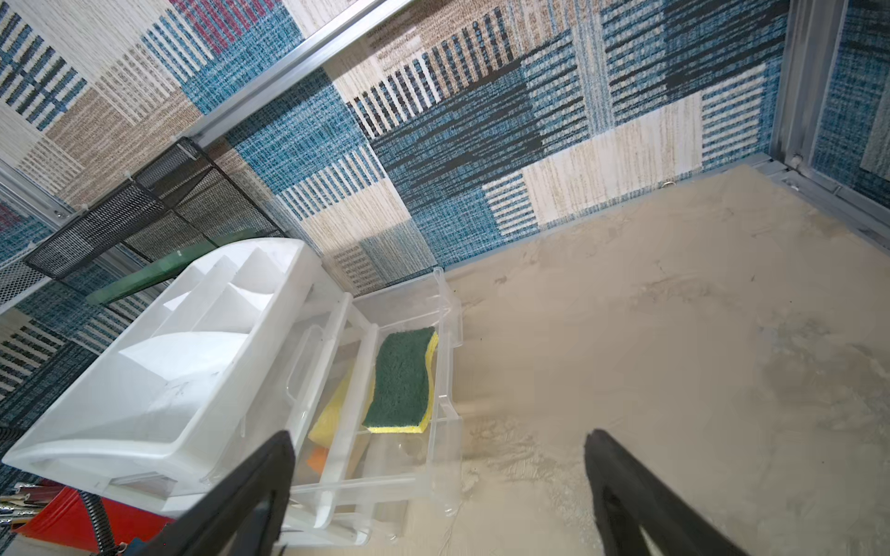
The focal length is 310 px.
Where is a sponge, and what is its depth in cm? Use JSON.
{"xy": [400, 412], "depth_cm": 31.9}
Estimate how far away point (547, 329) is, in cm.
41.5
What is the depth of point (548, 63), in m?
0.430
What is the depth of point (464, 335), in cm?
47.5
